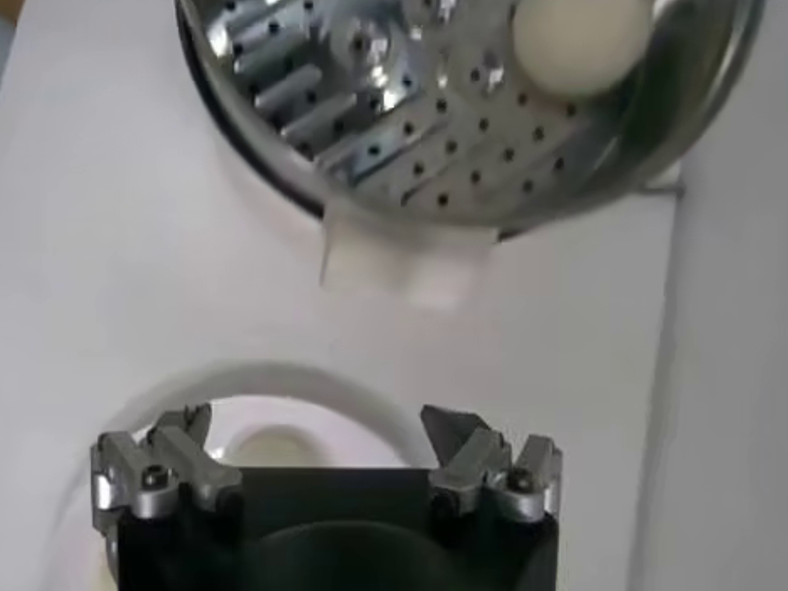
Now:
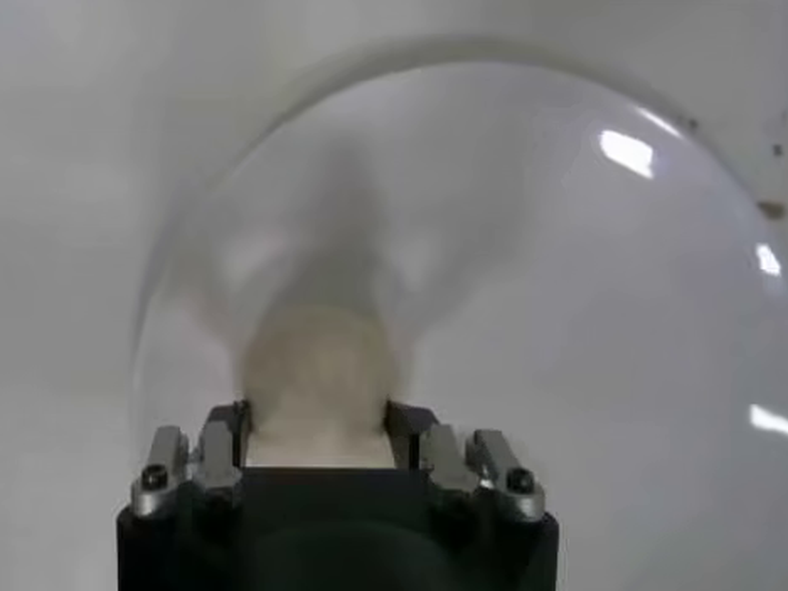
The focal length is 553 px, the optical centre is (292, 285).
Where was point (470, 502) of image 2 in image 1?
on the gripper
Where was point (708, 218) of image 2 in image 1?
hidden
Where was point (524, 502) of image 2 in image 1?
on the gripper
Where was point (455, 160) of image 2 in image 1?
[269, 439]
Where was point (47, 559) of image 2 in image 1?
out of view
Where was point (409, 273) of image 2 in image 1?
hidden
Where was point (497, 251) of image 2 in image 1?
hidden
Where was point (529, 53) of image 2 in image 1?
[327, 376]
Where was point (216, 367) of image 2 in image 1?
[100, 548]
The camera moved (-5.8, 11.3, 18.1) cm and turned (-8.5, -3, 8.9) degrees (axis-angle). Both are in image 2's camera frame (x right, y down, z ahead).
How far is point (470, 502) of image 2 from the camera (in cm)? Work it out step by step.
In image 1: it moves with the camera, so can't triangulate
Depth: about 14.7 cm
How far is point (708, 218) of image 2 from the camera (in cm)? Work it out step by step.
In image 1: hidden, so can't triangulate
Depth: about 26.5 cm
